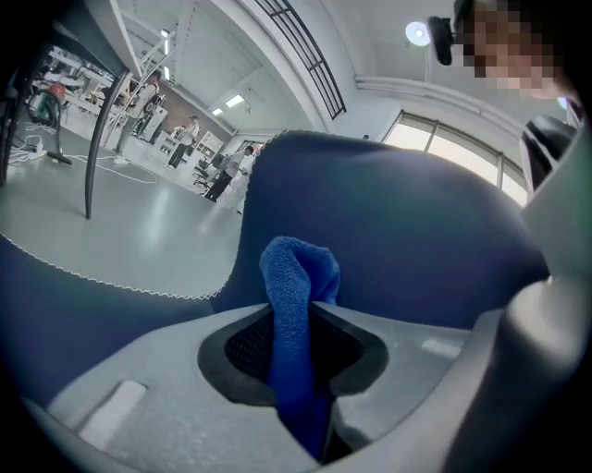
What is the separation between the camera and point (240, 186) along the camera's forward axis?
329.0 centimetres

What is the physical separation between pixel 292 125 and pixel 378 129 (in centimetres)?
223.0

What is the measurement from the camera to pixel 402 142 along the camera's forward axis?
87.46 inches

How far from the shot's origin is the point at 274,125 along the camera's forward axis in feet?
12.498

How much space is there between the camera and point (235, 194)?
3.284m

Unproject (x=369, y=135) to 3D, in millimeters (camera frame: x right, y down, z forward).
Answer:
(1572, -1993, 2313)

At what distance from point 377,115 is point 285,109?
2181 millimetres

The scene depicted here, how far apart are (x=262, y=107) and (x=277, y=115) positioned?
1.795 ft

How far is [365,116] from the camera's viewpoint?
8.090 feet

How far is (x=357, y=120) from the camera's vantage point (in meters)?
2.555

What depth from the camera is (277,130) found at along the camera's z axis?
399.7cm

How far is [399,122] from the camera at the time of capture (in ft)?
7.673

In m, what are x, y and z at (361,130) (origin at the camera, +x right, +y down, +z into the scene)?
(1.471, -2.193, 2.440)
